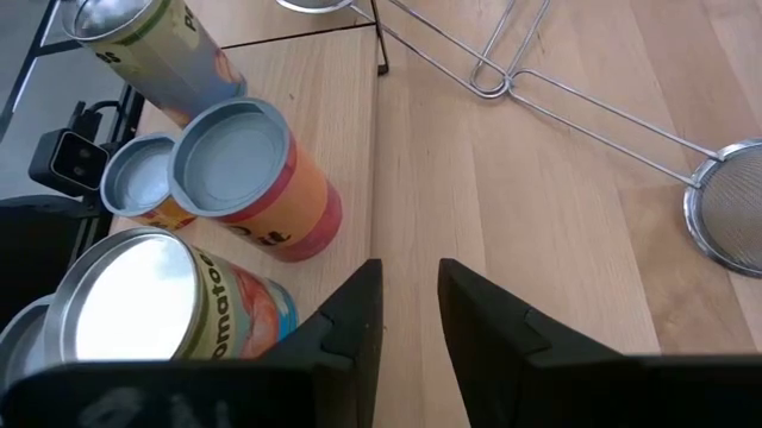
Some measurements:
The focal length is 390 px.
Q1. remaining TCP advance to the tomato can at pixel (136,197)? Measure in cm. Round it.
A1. About 15 cm.

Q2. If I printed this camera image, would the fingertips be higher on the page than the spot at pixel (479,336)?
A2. Yes.

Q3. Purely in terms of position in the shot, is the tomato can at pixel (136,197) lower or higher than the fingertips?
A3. The tomato can at pixel (136,197) is higher in the shot.

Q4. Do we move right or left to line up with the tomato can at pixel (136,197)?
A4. Left, that's it.

